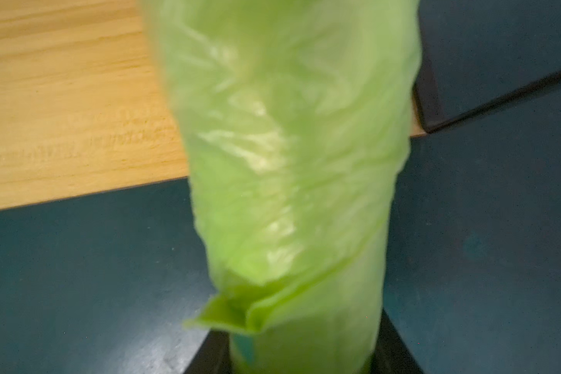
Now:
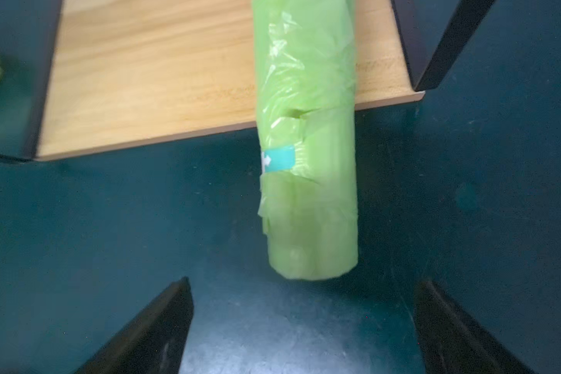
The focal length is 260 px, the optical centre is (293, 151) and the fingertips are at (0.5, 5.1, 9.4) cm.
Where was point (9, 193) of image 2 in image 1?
out of view
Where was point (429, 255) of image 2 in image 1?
[437, 312]
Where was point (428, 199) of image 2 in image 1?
[435, 248]
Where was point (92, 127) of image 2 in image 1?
out of view
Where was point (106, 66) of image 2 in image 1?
out of view
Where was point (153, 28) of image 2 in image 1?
[60, 25]
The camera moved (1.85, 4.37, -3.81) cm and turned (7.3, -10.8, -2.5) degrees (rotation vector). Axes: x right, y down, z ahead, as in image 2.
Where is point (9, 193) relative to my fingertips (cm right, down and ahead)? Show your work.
In image 1: out of view, so can't triangulate
Estimated depth ~ 20.9 cm
Right of the camera ~ -23.0 cm
Down from the camera ~ 3.2 cm
From the fingertips = (right, down, depth) - fingertips = (-23.0, 3.2, 20.9) - (0.5, 5.1, 9.4) = (-23.5, -1.9, 11.5) cm
Between the fingers? no
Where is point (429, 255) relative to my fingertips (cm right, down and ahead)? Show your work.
In image 1: (437, 312)
Lens distortion: small
Without the rotation = (437, 312) rotated by (-7.3, 10.8, 2.5) degrees = (520, 400)
Parallax in y = 400 - 255 = 145 px
Pixels from centre = 400 - 151 = 249 px
Depth = (focal length * move down - pixels from centre * move ahead) / parallax = (260 * 4.37 - 249 * (-3.81)) / 145 = (1136.2 - (-948.69)) / 145 = 2084.89 / 145 = 14.4 cm
Right of the camera ~ 7.5 cm
Down from the camera ~ 5.4 cm
From the fingertips = (right, down, depth) - fingertips = (7.5, 5.4, 14.4) - (0.5, 5.1, 9.4) = (7.0, 0.3, 5.0) cm
Between the fingers? no
